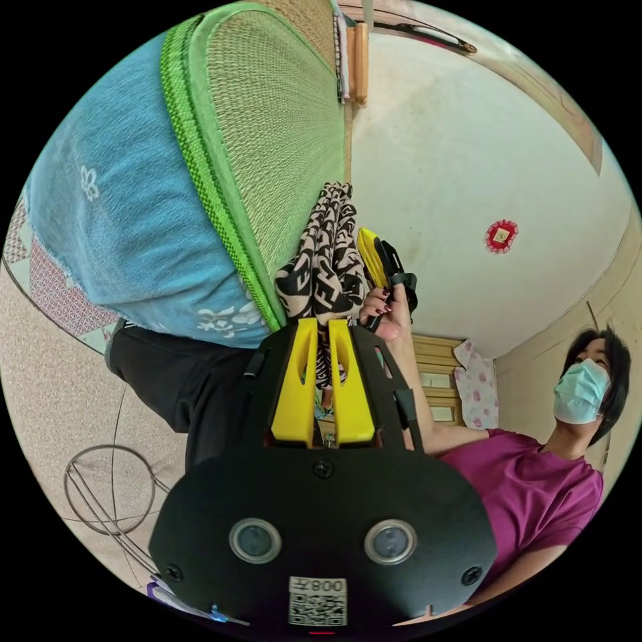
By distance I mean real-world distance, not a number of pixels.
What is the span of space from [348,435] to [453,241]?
5.238ft

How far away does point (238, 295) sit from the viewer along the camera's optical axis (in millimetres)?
154

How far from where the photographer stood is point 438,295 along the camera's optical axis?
1.68 meters

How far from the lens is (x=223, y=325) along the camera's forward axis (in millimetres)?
181

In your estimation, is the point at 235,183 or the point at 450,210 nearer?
the point at 235,183

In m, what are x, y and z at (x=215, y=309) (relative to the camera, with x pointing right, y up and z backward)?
(-0.099, 0.014, -0.156)

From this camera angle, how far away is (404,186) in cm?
90.0

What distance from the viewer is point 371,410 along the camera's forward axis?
7.1 cm

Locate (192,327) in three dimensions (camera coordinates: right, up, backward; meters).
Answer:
(-0.146, -0.002, -0.179)

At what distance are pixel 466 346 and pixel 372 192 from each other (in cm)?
235.5

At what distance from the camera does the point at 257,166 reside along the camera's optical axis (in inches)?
4.32

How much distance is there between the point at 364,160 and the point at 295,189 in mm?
1017

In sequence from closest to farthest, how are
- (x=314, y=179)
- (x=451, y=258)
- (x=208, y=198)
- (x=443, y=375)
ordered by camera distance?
(x=208, y=198), (x=314, y=179), (x=451, y=258), (x=443, y=375)

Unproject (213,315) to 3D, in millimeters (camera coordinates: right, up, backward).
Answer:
(-106, 9, -162)

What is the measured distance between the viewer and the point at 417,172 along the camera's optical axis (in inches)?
31.35

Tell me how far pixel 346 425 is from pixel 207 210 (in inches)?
5.01

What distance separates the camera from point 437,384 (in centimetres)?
205.3

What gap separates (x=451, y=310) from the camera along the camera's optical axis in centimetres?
183.0

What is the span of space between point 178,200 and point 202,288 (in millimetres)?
72

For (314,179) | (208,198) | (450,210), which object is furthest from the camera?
(450,210)

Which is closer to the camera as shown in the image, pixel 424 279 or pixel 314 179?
pixel 314 179

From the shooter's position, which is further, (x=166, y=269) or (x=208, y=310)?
(x=208, y=310)

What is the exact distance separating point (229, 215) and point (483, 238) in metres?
1.67
